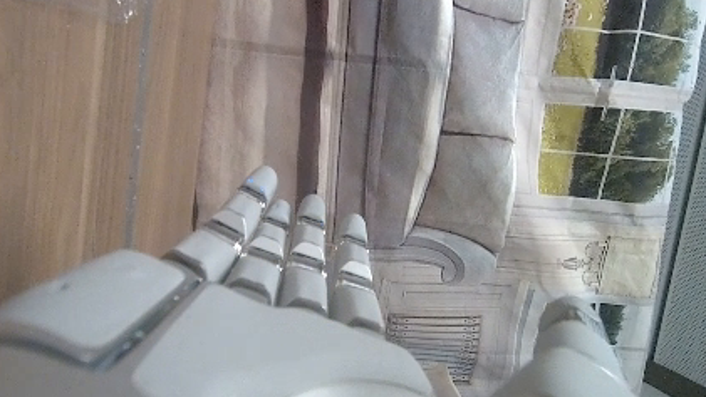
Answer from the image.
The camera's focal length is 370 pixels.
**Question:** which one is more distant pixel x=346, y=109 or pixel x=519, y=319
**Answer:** Pixel x=519, y=319.

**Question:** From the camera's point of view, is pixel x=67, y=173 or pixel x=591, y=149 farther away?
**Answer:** Pixel x=591, y=149.

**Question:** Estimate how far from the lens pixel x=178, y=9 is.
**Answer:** Approximately 41.4 cm.

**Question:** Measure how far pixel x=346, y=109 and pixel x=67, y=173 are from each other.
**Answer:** Approximately 44.4 cm.

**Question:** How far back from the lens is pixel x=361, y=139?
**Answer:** Approximately 63.5 cm.

